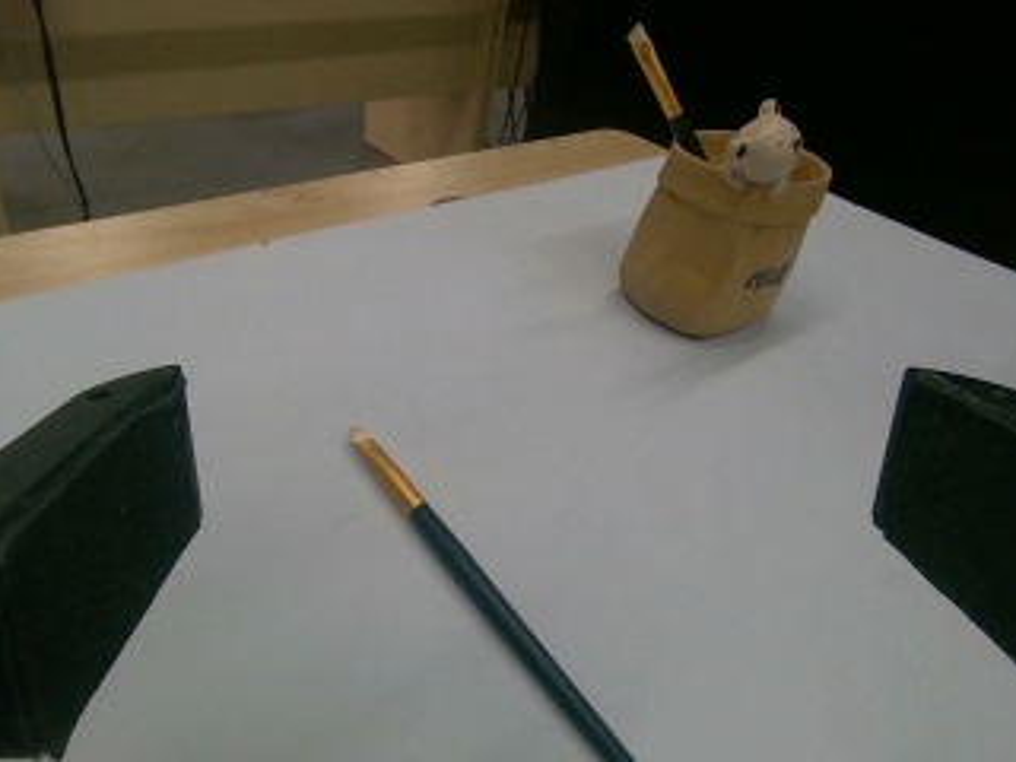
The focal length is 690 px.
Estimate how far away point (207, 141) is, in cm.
221.3
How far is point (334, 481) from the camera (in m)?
0.230
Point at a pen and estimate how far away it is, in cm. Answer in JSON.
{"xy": [452, 554], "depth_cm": 20.5}
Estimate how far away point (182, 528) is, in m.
0.086
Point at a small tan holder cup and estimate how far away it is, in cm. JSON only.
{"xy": [712, 249], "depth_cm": 30.0}
